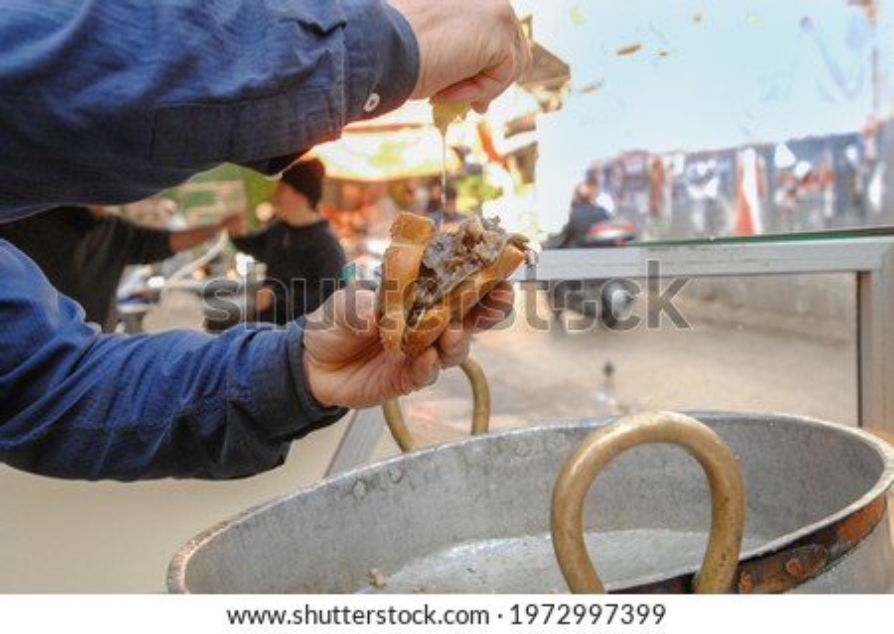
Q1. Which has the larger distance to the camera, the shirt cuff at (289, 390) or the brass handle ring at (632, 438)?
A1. The shirt cuff.

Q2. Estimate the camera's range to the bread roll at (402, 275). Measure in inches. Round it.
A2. Approx. 45 in.

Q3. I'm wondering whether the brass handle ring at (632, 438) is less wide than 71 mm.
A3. No.

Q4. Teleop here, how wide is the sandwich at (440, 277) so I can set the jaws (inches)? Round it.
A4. Approx. 5 in.

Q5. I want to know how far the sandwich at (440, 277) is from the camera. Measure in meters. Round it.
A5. Approx. 1.15 m.

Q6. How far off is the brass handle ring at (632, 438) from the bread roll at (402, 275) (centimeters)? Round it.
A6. Approx. 23 cm.

